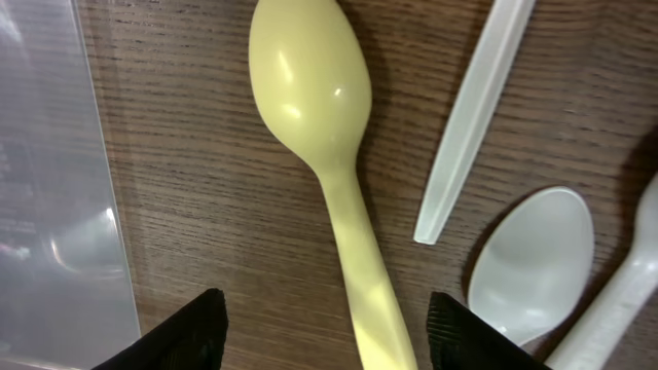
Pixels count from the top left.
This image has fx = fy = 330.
**Question:** Could you figure out which of pixel column 353, row 330 and pixel column 102, row 61 is farther away? Use a full sentence.
**Answer:** As for pixel column 353, row 330 and pixel column 102, row 61, the farther away is pixel column 353, row 330.

**Question:** Where along the depth axis is pixel column 260, row 313, counting from the camera? A rough figure will do. Use a full sentence.
**Answer:** From the viewpoint of this photo, pixel column 260, row 313 is 14 cm away.

**Question:** Determine the distance from pixel column 289, row 165 to pixel column 241, row 356. A rough figure will do. Use a full sentence.
**Answer:** distance from pixel column 289, row 165 to pixel column 241, row 356 is roughly 10 cm

**Question:** What is the Euclidean distance between pixel column 353, row 330 and pixel column 531, row 180? A rough figure will do. Use a full sentence.
**Answer:** Measured in 3D, the distance from pixel column 353, row 330 to pixel column 531, row 180 is 9 cm.

**Question:** I want to know how far pixel column 260, row 313 is from pixel column 454, row 348. A rough figure will do. Use a full sentence.
**Answer:** A string stretched from pixel column 260, row 313 to pixel column 454, row 348 would measure 9 cm.

